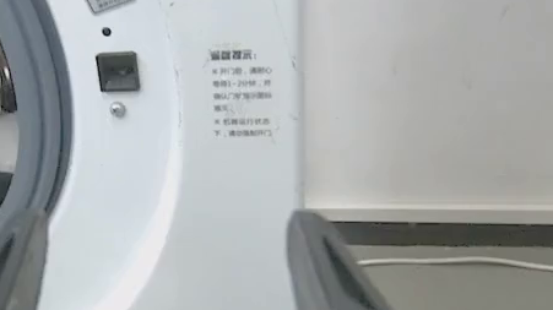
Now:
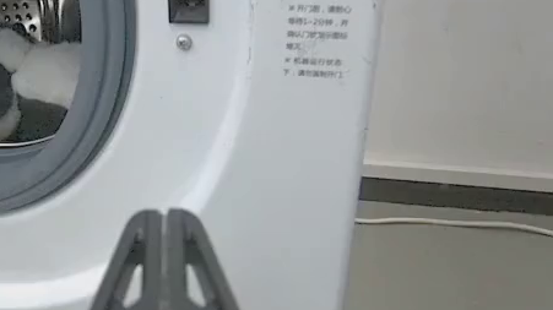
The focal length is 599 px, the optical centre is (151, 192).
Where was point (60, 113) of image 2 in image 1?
[9, 183]
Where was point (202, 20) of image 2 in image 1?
[133, 87]
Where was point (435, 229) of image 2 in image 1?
[408, 269]
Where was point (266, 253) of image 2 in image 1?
out of view
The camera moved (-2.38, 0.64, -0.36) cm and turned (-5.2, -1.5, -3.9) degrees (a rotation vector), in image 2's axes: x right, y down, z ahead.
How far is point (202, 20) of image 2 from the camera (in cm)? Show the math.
Match in image 1: (133, 87)
Lens distortion: small
Without the rotation = (133, 87) rotated by (5.2, 1.5, 3.9) degrees = (158, 30)
Disparity in x = 158 - 202 = -44 px
Pixels from centre = 158 - 151 = 7 px
Depth = (focal length × move right - pixels from centre × move ahead) / disparity = (599 × (-2.38) - 7 × (-0.36)) / (-44) = (-1425.62 - (-2.52)) / (-44) = -1423.1 / (-44) = 32.3 cm
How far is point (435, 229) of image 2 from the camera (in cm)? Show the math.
Match in image 1: (408, 269)
Lens distortion: small
Without the rotation = (408, 269) rotated by (5.2, 1.5, 3.9) degrees = (420, 233)
Disparity in x = 420 - 435 = -15 px
Pixels from centre = 420 - 151 = 269 px
Depth = (focal length × move right - pixels from centre × move ahead) / disparity = (599 × (-2.38) - 269 × (-0.36)) / (-15) = (-1425.62 - (-96.84)) / (-15) = -1328.78 / (-15) = 88.6 cm
